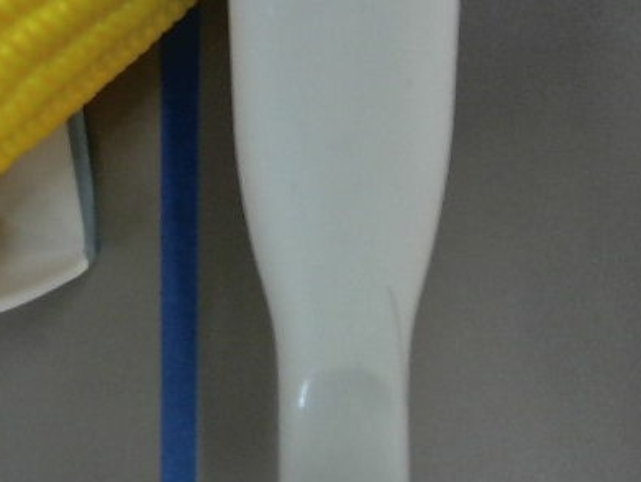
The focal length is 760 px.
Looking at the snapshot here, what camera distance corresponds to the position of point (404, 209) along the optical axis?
12.6cm

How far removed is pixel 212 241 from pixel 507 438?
0.309ft

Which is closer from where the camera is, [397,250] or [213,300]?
[397,250]

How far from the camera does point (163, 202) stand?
19.8cm

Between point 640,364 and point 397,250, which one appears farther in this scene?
point 640,364

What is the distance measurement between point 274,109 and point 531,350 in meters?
0.114

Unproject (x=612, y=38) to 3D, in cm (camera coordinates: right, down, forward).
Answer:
(7.1, -4.9, 18.6)

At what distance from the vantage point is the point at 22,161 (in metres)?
0.193

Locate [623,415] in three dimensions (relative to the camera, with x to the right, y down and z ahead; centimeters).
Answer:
(7.9, 4.5, 20.7)

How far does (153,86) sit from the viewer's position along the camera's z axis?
19.2 centimetres

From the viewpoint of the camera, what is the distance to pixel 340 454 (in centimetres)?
12.9

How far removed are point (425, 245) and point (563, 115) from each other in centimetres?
7.9

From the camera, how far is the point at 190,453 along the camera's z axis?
0.700 feet

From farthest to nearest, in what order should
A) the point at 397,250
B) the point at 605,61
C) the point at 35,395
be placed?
the point at 35,395, the point at 605,61, the point at 397,250

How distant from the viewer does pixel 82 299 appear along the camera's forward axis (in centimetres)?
20.4

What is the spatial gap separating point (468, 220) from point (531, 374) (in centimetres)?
4.4

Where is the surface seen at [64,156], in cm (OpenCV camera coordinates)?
(-6.6, -2.2, 19.2)

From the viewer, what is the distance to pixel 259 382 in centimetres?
20.9

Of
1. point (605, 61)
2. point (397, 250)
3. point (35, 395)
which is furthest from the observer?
point (35, 395)

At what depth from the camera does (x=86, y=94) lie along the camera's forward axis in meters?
0.157

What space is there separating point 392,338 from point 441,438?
0.092m

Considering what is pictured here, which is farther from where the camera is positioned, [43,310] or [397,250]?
[43,310]

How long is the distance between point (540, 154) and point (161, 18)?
100 millimetres
